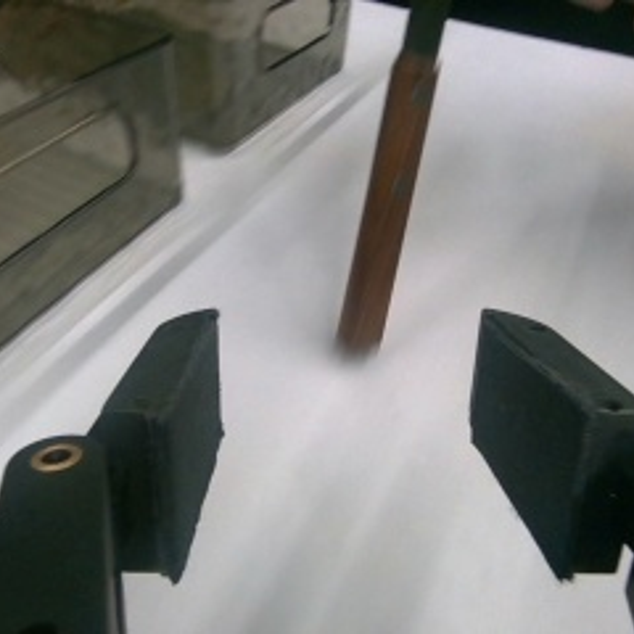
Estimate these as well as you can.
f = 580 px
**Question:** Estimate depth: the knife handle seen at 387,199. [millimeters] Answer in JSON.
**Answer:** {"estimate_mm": 178}

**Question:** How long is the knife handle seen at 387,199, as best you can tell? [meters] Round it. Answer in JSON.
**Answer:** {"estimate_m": 0.10}

